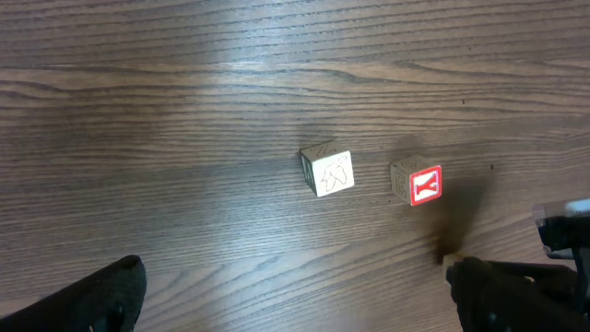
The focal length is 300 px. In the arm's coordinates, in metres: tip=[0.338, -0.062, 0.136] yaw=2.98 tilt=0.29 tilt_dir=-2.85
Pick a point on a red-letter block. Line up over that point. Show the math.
Red-letter block: at (417, 184)
Where the gripper would land: (245, 150)
Error right in the image ≈ 0.134 m
Error up in the image ≈ -0.030 m
Image right, in the arm's axes = (cos(yaw), sin(yaw)) = (cos(2.98), sin(2.98)) = (-0.987, 0.161)
Image up, in the arm's axes = (-sin(yaw), cos(yaw)) = (-0.161, -0.987)
Move = error right × image right + error up × image up = 0.134 × (-0.987, 0.161) + (-0.030) × (-0.161, -0.987) = (-0.127, 0.051) m
New position = tip + move = (0.338, -0.062) + (-0.127, 0.051) = (0.211, -0.011) m
Length of the move = √((-0.127)² + 0.051²) = 0.137 m
Lined up before moving (within 0.02 m)? 0.137 ≥ 0.02, so no
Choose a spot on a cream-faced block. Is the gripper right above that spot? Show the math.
Cream-faced block: at (328, 172)
Where the gripper would land: (245, 150)
Error right in the image ≈ 0.057 m
Error up in the image ≈ -0.013 m
Image right, in the arm's axes = (cos(yaw), sin(yaw)) = (cos(2.98), sin(2.98)) = (-0.987, 0.161)
Image up, in the arm's axes = (-sin(yaw), cos(yaw)) = (-0.161, -0.987)
Move = error right × image right + error up × image up = 0.057 × (-0.987, 0.161) + (-0.013) × (-0.161, -0.987) = (-0.054, 0.022) m
New position = tip + move = (0.338, -0.062) + (-0.054, 0.022) = (0.284, -0.040) m
Length of the move = √((-0.054)² + 0.022²) = 0.058 m
Lined up (within 0.02 m)? 0.058 ≥ 0.02, so no
